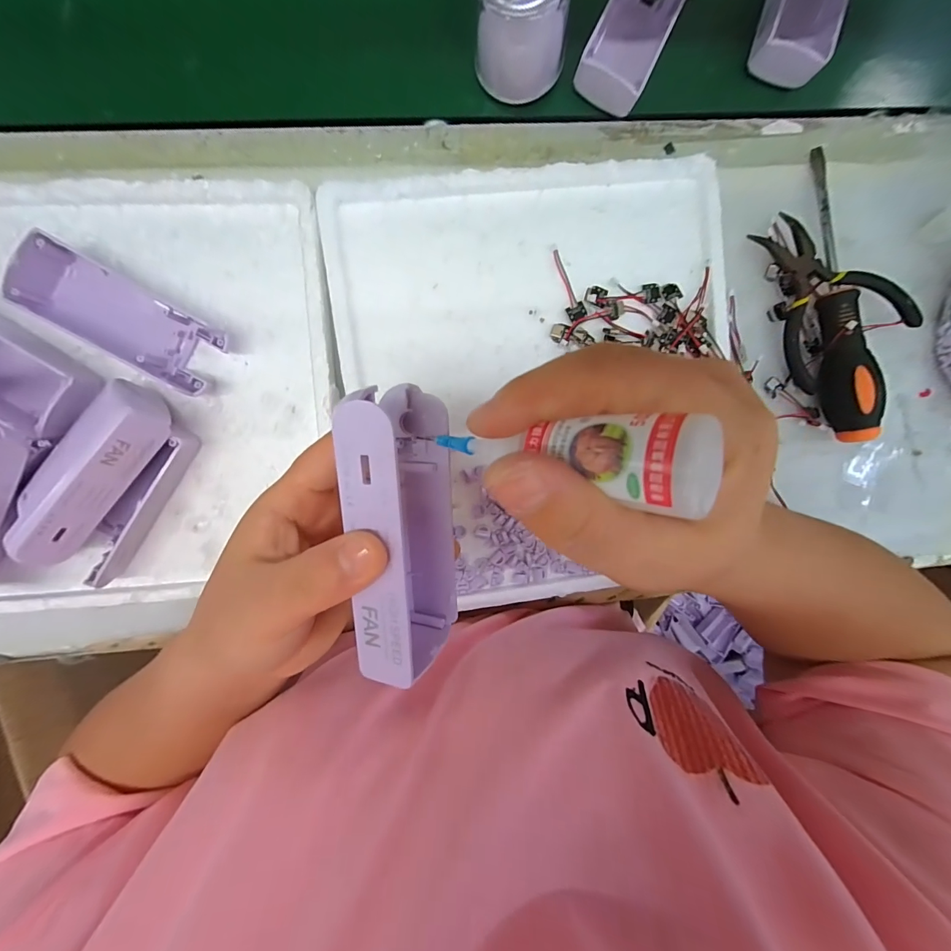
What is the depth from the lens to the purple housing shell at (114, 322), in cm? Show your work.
Edges: (21, 242), (225, 351)
Physical size across the view ≈ 13.4 cm
Size in the image = √((225 − 21)² + (351 − 242)²) = 231 px
Focal length ≈ 400 px
Distance from the camera = focal length × physical size ÷ size in the image = 400 × 13.4 ÷ 231 = 23.2 cm
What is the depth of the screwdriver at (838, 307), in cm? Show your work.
Edges: (823, 149), (832, 428)
Physical size across the view ≈ 19.1 cm
Size in the image = √((832 − 823)² + (428 − 149)²) = 279 px
Distance from the camera = focal length × physical size ÷ size in the image = 400 × 19.1 ÷ 279 = 27.4 cm
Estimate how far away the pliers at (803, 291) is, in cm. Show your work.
Edges: (747, 236), (922, 323)
Physical size across the view ≈ 13.4 cm
Size in the image = √((922 − 747)² + (323 − 236)²) = 195 px
Distance from the camera = focal length × physical size ÷ size in the image = 400 × 13.4 ÷ 195 = 27.5 cm
